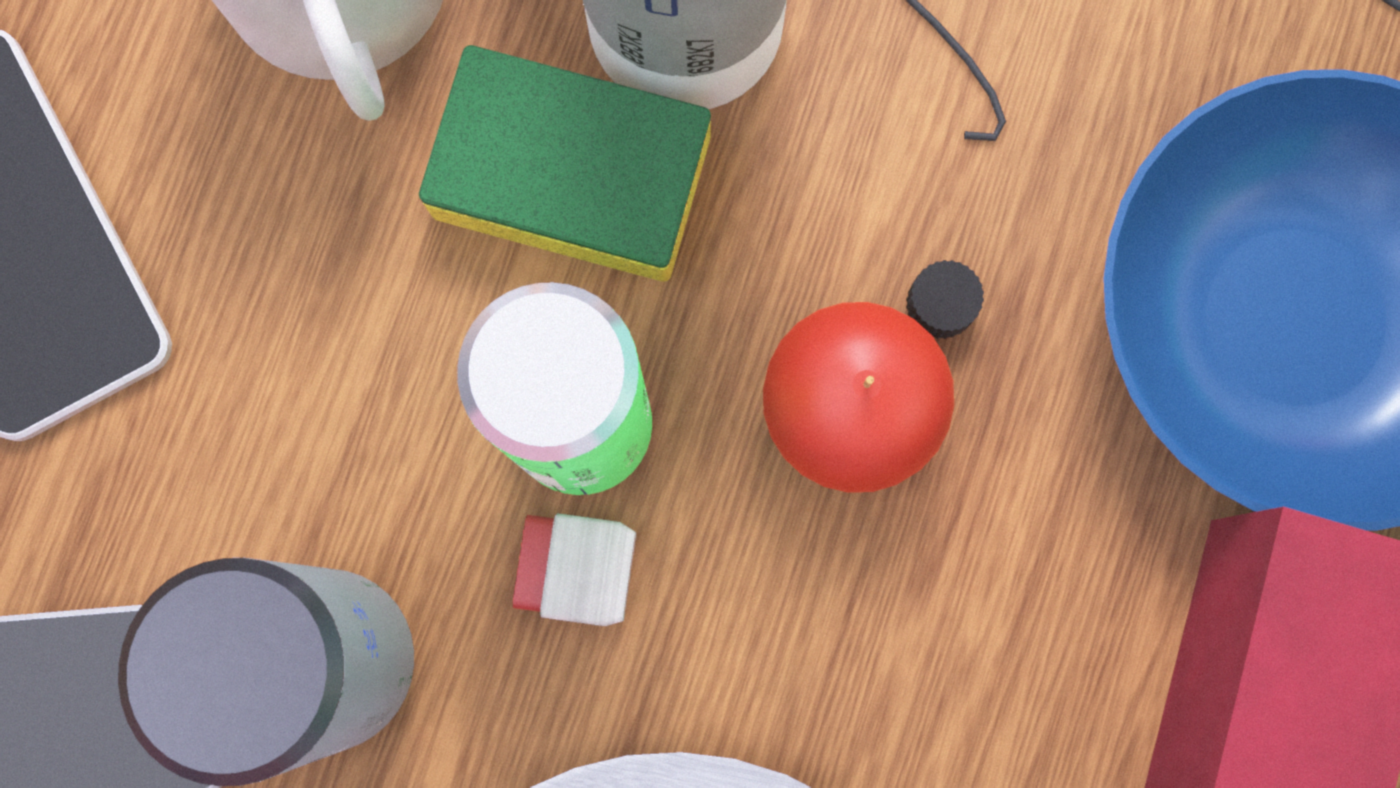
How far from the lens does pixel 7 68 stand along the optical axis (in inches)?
23.58

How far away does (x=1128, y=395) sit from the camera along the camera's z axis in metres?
0.59

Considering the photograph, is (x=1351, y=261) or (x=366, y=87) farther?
(x=1351, y=261)

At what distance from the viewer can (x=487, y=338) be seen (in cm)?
45.6

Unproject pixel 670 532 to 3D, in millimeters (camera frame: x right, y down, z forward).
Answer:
(-11, 51, 582)

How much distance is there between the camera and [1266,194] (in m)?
0.59

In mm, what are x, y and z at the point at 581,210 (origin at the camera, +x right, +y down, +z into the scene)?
(-43, -66, 568)

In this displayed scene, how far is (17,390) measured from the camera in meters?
0.58

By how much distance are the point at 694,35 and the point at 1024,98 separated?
0.15 m

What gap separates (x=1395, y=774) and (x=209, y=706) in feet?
1.20

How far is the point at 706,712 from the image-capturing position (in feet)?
1.88

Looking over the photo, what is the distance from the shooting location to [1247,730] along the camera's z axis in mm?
500

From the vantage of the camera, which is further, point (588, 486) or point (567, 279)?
point (567, 279)

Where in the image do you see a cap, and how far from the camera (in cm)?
[945,298], 57.7 cm

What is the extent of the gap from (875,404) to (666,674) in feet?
0.43

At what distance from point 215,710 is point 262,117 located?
0.25 meters

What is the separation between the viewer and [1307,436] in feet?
1.91

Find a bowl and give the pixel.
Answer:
(1271, 294)
